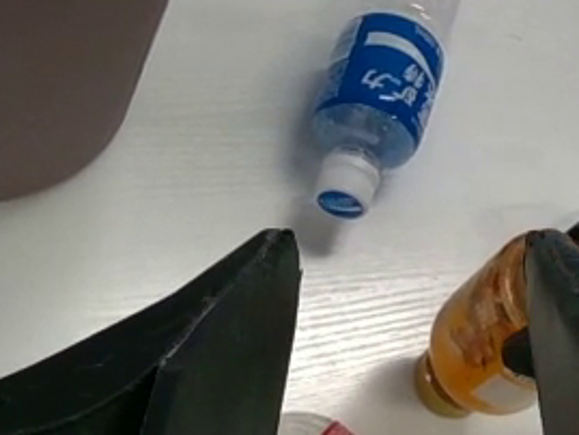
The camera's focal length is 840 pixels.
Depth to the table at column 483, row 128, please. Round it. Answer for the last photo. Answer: About 53 cm
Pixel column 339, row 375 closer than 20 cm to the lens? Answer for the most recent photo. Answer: No
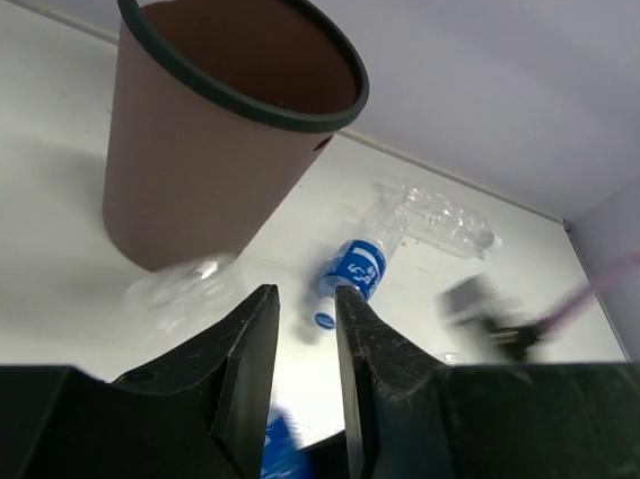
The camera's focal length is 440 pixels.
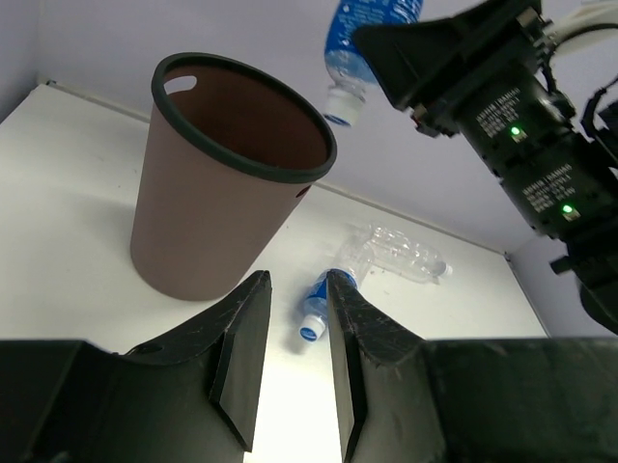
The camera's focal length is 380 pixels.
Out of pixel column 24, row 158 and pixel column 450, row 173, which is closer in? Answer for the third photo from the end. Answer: Pixel column 24, row 158
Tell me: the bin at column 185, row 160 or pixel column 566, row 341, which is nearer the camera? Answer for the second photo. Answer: The bin at column 185, row 160
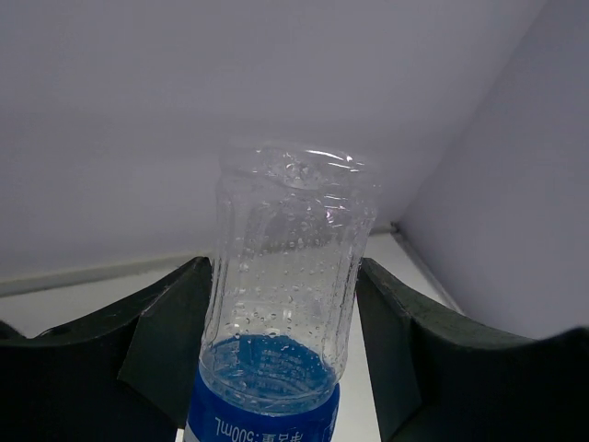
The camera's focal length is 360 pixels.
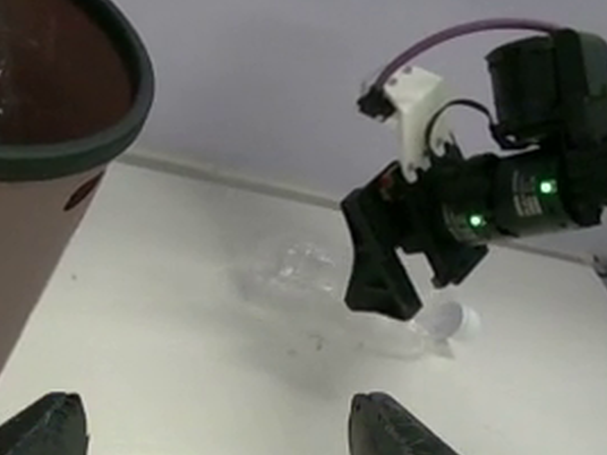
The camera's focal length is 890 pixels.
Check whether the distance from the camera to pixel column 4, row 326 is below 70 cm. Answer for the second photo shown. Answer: Yes
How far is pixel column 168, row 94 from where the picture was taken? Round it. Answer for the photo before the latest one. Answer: About 48 cm
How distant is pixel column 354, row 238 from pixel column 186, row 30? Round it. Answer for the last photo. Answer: About 26 cm
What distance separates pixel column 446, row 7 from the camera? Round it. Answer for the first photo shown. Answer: About 51 cm
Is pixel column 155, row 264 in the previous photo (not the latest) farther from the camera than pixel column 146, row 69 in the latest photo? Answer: Yes
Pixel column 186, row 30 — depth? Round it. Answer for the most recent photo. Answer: About 77 cm
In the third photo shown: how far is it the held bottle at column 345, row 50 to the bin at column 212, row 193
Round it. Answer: About 17 cm
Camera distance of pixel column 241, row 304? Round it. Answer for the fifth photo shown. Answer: About 71 cm
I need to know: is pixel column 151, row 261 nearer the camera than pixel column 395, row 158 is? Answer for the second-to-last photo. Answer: Yes
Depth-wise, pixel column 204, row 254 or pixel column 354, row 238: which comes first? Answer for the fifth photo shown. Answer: Pixel column 354, row 238
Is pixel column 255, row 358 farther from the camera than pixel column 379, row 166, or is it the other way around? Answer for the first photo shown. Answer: Pixel column 379, row 166
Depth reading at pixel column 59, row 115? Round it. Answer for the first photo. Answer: About 37 cm
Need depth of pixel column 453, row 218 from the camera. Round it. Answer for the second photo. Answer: About 71 cm
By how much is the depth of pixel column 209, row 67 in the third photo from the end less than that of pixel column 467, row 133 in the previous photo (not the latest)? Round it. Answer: 37 cm
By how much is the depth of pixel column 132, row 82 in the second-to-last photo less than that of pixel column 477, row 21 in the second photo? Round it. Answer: 21 cm
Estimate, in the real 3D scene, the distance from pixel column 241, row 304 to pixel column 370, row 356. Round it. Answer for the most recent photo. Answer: About 12 cm
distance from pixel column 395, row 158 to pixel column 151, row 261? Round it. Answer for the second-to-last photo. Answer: About 55 cm
